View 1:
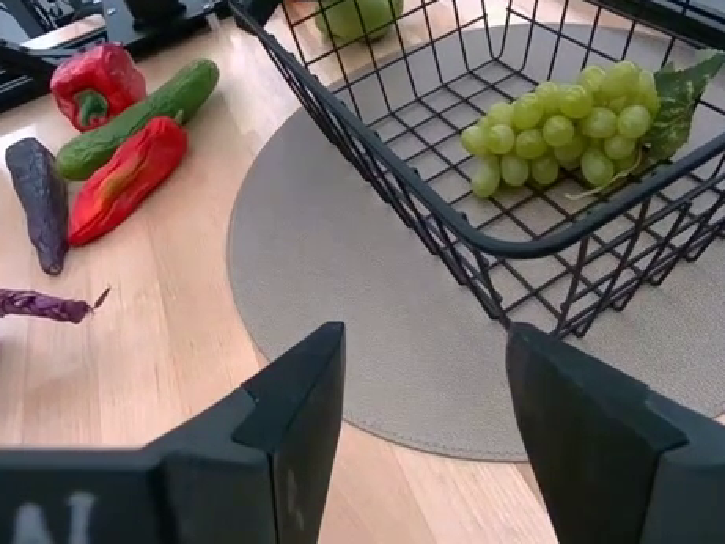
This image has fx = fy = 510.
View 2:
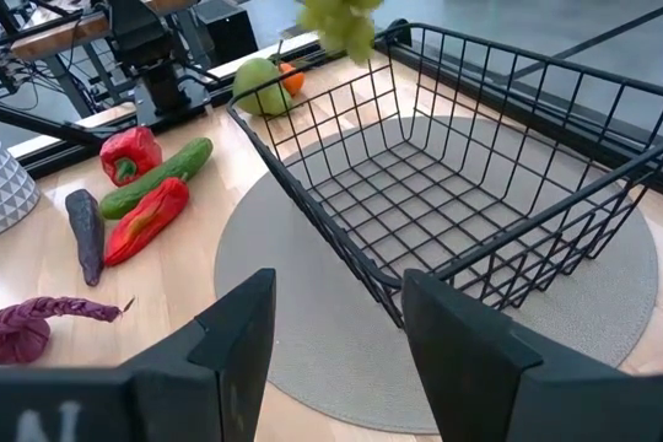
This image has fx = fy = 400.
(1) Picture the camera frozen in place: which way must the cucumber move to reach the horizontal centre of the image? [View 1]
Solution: right
